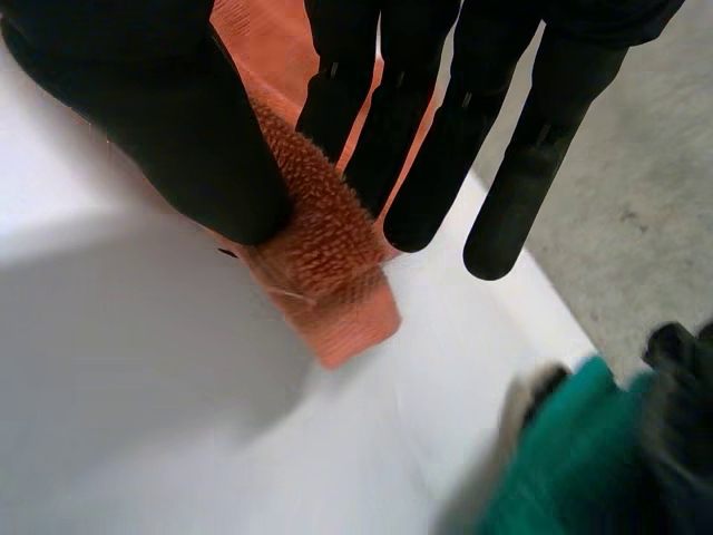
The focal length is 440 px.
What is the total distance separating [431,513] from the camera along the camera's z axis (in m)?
0.215

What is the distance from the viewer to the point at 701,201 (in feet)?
1.386

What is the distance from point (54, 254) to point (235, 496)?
4.21 inches

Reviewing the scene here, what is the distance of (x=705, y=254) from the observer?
1.419ft

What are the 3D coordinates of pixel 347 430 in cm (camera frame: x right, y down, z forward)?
(-0.3, 7.7, 20.2)

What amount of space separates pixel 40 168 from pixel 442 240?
0.270m

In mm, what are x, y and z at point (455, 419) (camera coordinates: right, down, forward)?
(60, 91, 255)

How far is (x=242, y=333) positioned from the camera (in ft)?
0.601

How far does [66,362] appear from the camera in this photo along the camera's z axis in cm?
13.9

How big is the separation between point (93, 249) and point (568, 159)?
0.461 meters

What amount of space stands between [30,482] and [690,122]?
537 millimetres

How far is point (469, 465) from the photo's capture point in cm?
24.6

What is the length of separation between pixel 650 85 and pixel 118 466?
0.514 metres

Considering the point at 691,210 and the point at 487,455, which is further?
the point at 691,210

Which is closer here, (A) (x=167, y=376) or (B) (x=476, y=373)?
(A) (x=167, y=376)

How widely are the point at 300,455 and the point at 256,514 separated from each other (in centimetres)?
2.8

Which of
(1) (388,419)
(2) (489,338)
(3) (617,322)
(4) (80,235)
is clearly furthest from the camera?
(3) (617,322)

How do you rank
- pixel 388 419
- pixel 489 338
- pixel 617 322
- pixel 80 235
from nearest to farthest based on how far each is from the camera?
pixel 80 235 → pixel 388 419 → pixel 489 338 → pixel 617 322

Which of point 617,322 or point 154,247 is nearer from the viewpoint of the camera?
point 154,247

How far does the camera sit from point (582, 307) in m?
0.501

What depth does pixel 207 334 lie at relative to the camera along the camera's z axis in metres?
0.173

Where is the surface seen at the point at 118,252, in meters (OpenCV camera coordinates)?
(-0.087, -0.004, 0.163)

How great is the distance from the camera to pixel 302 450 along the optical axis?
7.23 inches
